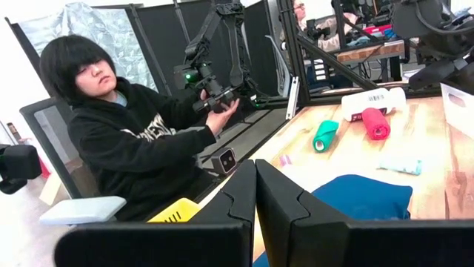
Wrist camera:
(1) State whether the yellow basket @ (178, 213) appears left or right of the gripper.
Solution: left
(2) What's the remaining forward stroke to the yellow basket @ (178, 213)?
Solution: approximately 0.207 metres
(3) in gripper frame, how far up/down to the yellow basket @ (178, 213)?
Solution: 0.192 metres down
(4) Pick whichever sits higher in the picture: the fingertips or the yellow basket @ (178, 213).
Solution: the fingertips
